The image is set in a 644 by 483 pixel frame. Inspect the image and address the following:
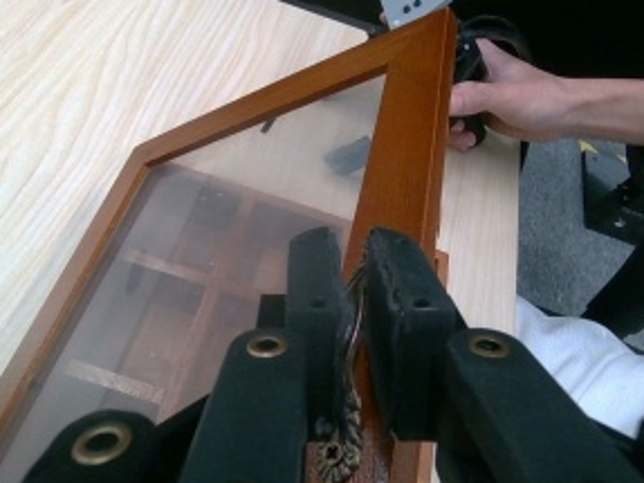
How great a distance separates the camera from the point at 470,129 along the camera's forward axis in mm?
401

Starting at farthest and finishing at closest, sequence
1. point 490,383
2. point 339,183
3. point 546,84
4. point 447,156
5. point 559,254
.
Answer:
1. point 559,254
2. point 447,156
3. point 546,84
4. point 339,183
5. point 490,383

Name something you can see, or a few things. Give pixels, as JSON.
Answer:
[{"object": "glass-paned lid", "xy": [277, 180]}]

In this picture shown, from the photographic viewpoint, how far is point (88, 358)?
22.6cm

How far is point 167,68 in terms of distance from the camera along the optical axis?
1.331ft

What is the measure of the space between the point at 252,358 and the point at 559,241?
1357 mm

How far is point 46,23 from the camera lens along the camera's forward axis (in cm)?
40.0

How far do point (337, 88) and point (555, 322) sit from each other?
30.2cm

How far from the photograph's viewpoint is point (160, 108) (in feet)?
1.25

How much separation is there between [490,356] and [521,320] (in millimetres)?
367

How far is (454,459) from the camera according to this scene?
0.07 meters

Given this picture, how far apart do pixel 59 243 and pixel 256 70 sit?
22.6 cm

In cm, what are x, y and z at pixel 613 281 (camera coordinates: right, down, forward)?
(30.3, 4.2, 51.7)

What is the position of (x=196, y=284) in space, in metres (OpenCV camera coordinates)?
(-0.056, 0.019, 0.216)

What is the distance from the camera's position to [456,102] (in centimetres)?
33.3

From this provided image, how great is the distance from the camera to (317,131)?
21.9 centimetres

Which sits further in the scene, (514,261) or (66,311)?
(514,261)

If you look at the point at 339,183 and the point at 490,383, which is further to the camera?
the point at 339,183
